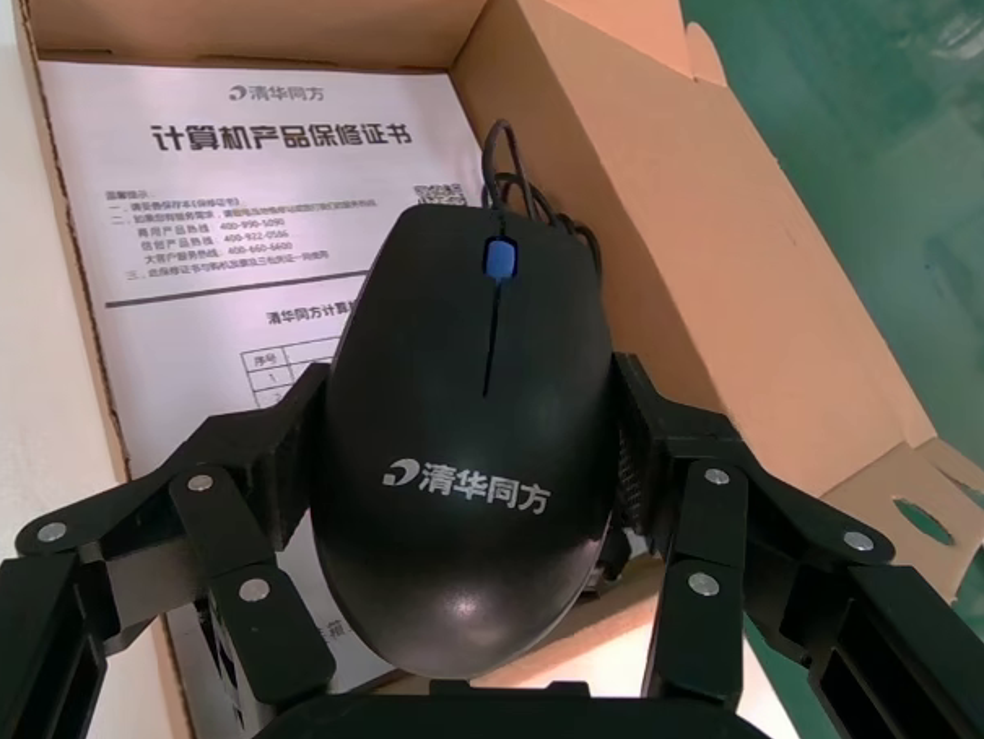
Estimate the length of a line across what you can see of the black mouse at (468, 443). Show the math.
Physical size ≈ 5.8 cm
Endpoints: (322, 420), (616, 468)
Size in pixels = √((616 − 322)² + (468 − 420)²) = 298 px
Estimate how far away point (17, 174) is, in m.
0.236
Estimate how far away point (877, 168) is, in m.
1.212
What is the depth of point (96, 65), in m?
0.249
